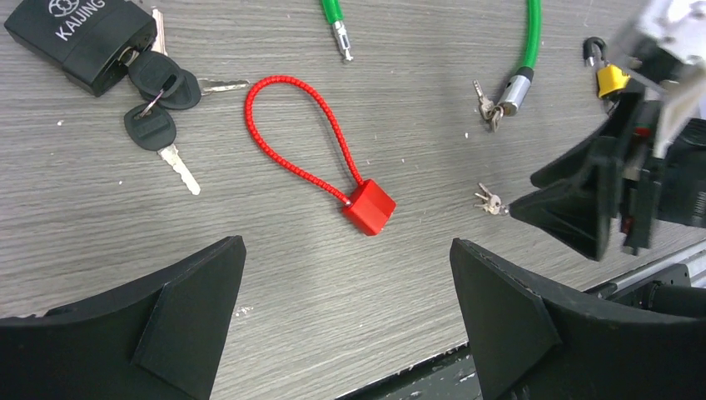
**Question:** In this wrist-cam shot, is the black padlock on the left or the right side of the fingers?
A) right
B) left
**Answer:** B)

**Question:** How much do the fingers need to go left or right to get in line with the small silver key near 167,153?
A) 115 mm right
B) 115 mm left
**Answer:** B)

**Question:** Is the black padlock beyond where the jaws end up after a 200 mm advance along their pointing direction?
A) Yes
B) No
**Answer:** B)

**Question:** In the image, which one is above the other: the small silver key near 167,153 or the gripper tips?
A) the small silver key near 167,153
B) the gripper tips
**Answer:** A)

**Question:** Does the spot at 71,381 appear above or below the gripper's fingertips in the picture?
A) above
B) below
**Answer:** B)

